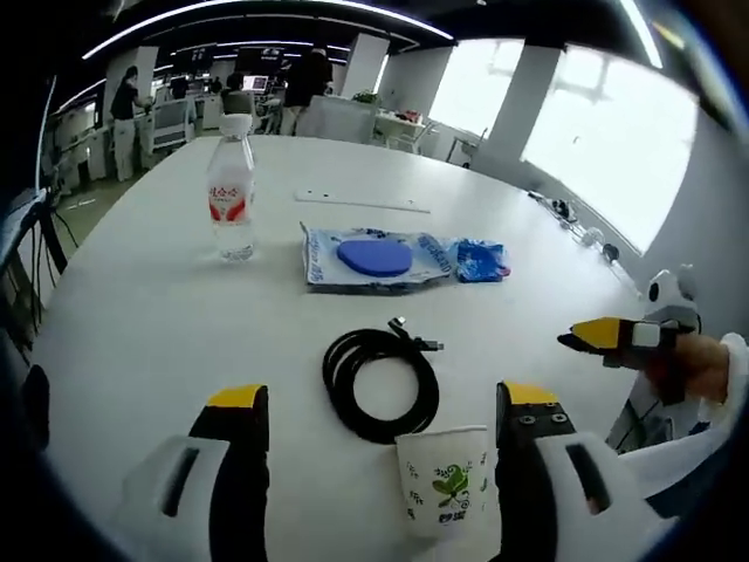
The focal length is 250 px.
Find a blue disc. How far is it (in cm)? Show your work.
Position in the image: (376, 258)
Edge pixels: (339, 258), (411, 258)
Size in the image = 411 - 339 = 72 px
Real size ≈ 10.1 cm
Depth = focal length * real size / size in the image = 250 * 10.1 / 72 = 35.1 cm
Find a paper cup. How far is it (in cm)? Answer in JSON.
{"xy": [442, 465], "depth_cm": 11.9}
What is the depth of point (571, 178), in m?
1.79
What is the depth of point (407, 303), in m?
0.30
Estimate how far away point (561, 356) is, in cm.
29.9
